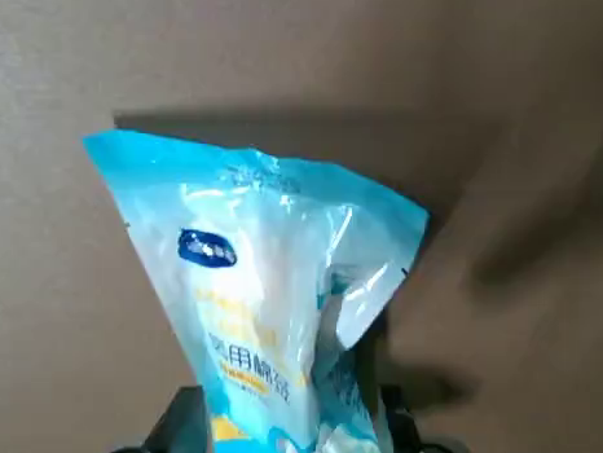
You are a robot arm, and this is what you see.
I want to know how far the spot at pixel [449, 339] is from the camera. -> 19.6 cm
How far from the camera would you say the spot at pixel [52, 202] is? -> 15.9 cm
Next: the spot at pixel [601, 374] or the packet at [274, 306], which is closer to the camera? -> the packet at [274, 306]
Distance between the packet at [274, 306] and the spot at pixel [322, 444] please -> 6.6 cm
Tell me how far into the scene the spot at pixel [322, 444] sits, measured from the camera. -> 18.9 cm
